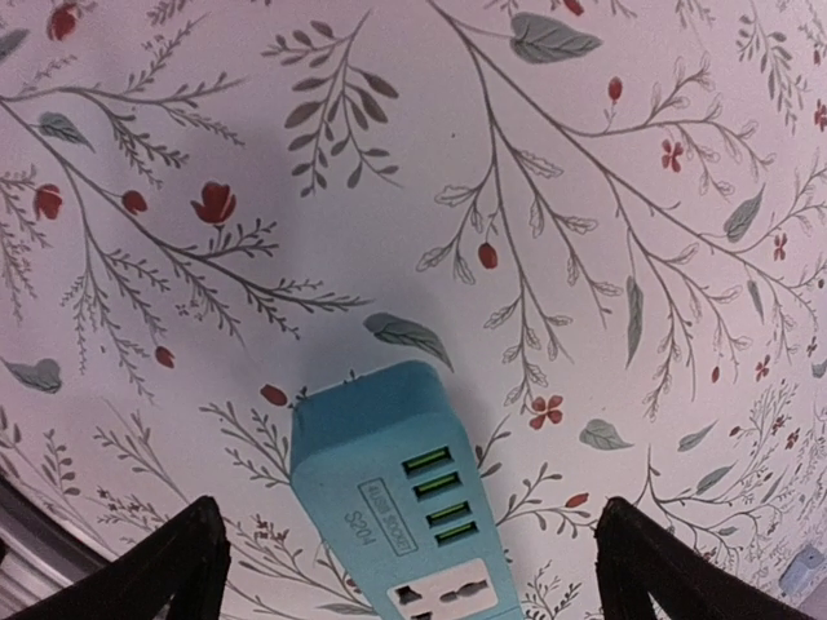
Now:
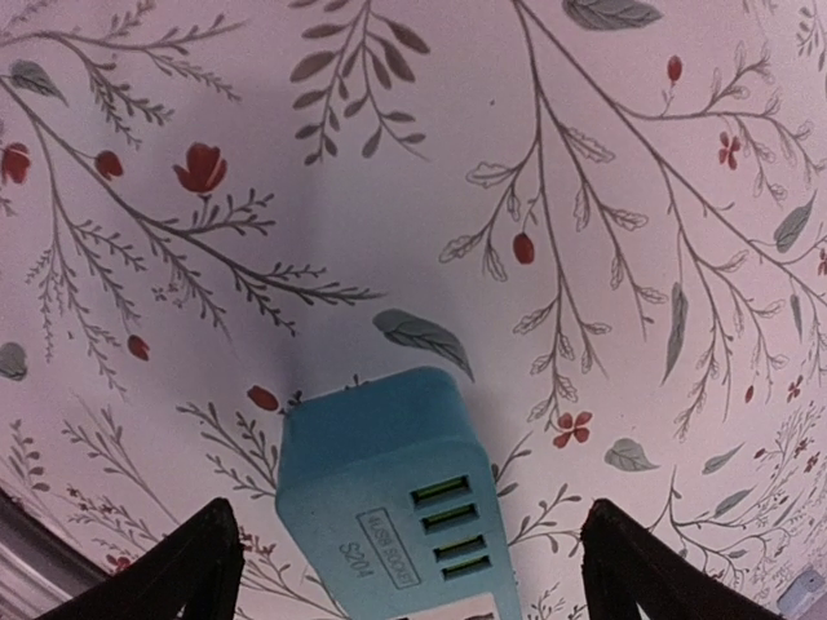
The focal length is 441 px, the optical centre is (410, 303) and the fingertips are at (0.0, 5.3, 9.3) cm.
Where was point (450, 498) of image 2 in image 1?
[436, 467]
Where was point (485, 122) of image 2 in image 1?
[448, 151]
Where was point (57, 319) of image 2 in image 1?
[90, 336]
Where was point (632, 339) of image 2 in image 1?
[593, 328]
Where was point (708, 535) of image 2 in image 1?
[694, 512]
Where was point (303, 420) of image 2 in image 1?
[308, 411]
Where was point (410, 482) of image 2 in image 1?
[401, 454]
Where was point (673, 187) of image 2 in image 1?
[620, 193]
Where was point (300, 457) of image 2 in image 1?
[308, 440]
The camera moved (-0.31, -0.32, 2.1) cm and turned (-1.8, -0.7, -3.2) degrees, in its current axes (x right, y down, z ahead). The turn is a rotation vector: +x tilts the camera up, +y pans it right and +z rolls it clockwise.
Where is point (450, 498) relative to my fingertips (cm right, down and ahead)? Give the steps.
Same point in image 1: (436, 467)
Lens distortion: too large to triangulate
Depth ≈ 9.2 cm
Right of the camera ≈ 0.9 cm
Down from the camera ≈ 4.4 cm
From the fingertips = (right, down, depth) - fingertips = (0.9, 4.4, 9.2) - (0.0, 5.3, 9.3) = (0.9, -0.9, -0.1) cm
Between the fingers? yes
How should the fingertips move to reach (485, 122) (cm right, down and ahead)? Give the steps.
Same point in image 1: (448, 151)
Lens distortion: too large to triangulate
Depth ≈ 9.7 cm
Right of the camera ≈ 1.8 cm
Down from the camera ≈ -4.3 cm
From the fingertips = (right, down, depth) - fingertips = (1.8, -4.3, 9.7) - (0.0, 5.3, 9.3) = (1.8, -9.6, 0.4) cm
Between the fingers? no
